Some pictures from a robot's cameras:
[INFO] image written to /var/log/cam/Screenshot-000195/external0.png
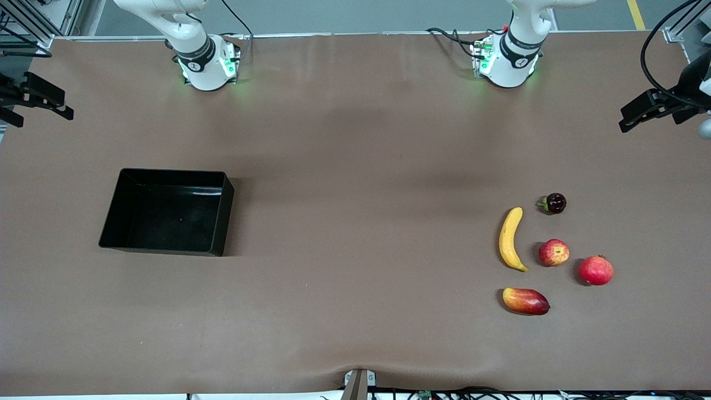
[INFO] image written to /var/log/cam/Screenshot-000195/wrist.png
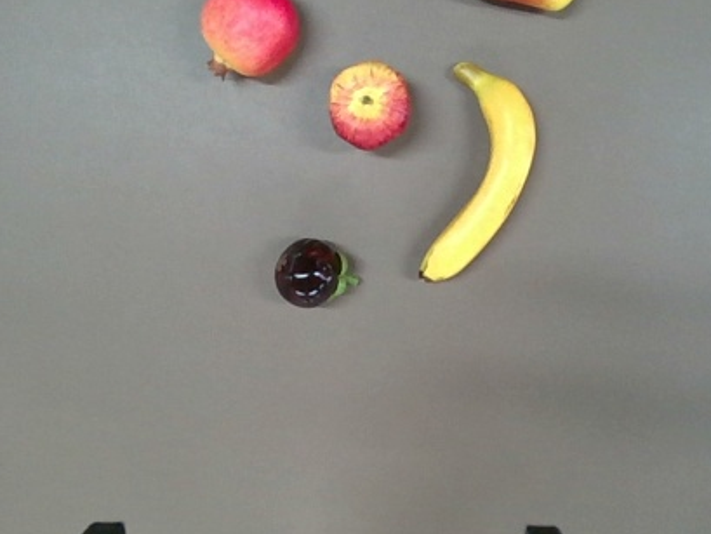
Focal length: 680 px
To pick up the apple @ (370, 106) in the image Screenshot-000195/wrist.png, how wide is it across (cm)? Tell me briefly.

Looks like 6.7 cm.

